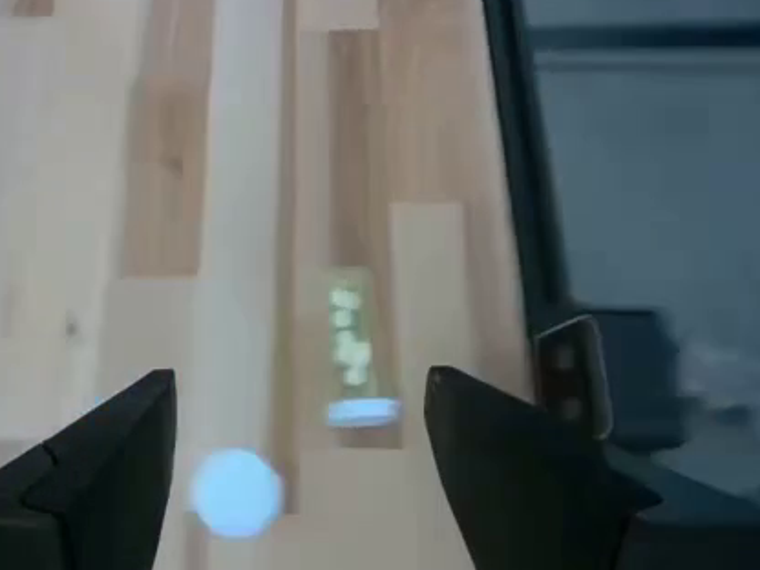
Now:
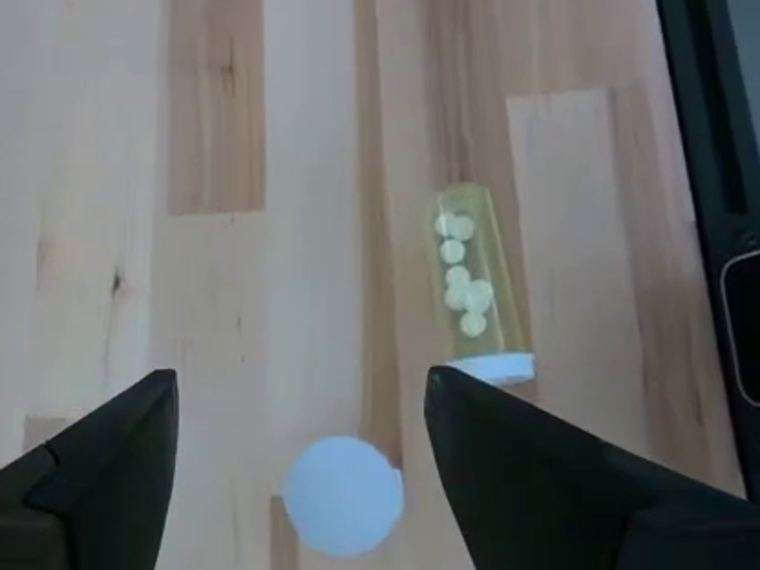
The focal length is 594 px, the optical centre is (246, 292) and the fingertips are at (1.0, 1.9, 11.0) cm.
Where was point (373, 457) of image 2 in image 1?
[259, 466]
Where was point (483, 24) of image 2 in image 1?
[376, 144]
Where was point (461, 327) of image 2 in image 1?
[345, 377]
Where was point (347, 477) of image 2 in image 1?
[239, 476]
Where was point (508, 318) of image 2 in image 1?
[381, 372]
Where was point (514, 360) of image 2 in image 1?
[384, 404]
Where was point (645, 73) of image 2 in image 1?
[491, 194]
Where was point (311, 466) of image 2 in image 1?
[213, 467]
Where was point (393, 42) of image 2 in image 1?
[309, 152]
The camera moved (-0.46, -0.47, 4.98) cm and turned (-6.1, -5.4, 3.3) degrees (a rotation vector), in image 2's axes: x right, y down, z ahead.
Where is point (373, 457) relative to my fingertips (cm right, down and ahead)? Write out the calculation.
In image 1: (259, 466)
Lens distortion: small
With the camera's turn undone = (259, 466) rotated by (6.1, 5.4, -3.3) degrees = (322, 398)
Disparity in y = 398 - 457 = -59 px
Pixels from centre = 398 - 292 = 106 px
Depth = (focal length * move down - pixels from centre * move ahead) / disparity = (594 * (-0.47) - 106 * 4.98) / (-59) = (-279.18 - 527.88) / (-59) = -807.06 / (-59) = 13.7 cm
Right of the camera = (x - centre x) * depth / focal length = (373 - 246) * 13.7 / 594 = 2.9 cm
Down from the camera = (y - centre y) * depth / focal length = (457 - 292) * 13.7 / 594 = 3.8 cm
From the fingertips = (right, down, depth) - fingertips = (2.9, 3.8, 13.7) - (1.0, 1.9, 11.0) = (1.9, 1.9, 2.7) cm
Between the fingers? no
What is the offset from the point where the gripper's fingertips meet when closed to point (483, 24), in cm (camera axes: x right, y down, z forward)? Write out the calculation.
In image 1: (376, 144)
Lens distortion: small
With the camera's turn undone = (376, 144) rotated by (6.1, 5.4, -3.3) degrees = (430, 60)
Disparity in x = 430 - 483 = -53 px
Pixels from centre = 430 - 246 = 184 px
Depth = (focal length * move right - pixels from centre * move ahead) / disparity = (594 * (-0.46) - 184 * 4.98) / (-53) = (-273.24 - 916.32) / (-53) = -1189.56 / (-53) = 22.4 cm
Right of the camera = (x - centre x) * depth / focal length = (483 - 246) * 22.4 / 594 = 8.9 cm
Down from the camera = (y - centre y) * depth / focal length = (24 - 292) * 22.4 / 594 = -10.1 cm
From the fingertips = (right, down, depth) - fingertips = (8.9, -10.1, 22.4) - (1.0, 1.9, 11.0) = (7.9, -12.0, 11.4) cm
Between the fingers? no
